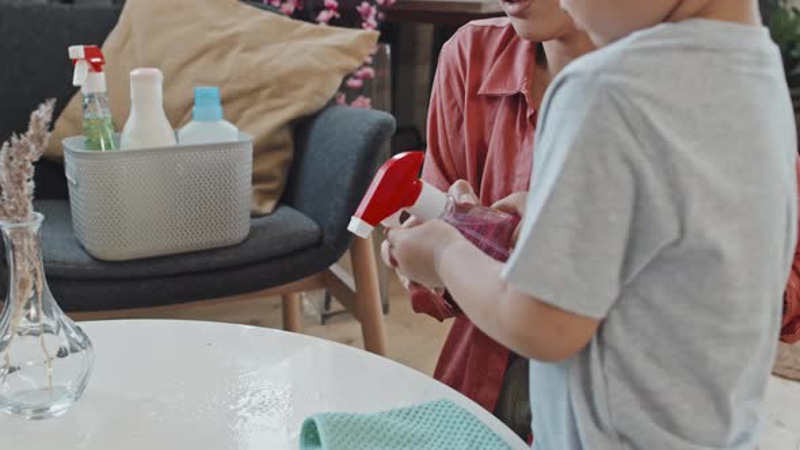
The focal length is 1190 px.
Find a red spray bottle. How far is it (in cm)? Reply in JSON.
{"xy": [429, 206], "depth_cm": 121.9}
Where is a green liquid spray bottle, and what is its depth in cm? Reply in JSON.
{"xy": [94, 98], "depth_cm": 180.6}
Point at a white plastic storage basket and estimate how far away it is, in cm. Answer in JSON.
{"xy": [159, 198], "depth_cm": 188.0}
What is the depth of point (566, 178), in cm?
100.0
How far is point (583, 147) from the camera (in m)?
0.995
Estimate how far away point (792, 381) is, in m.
2.384
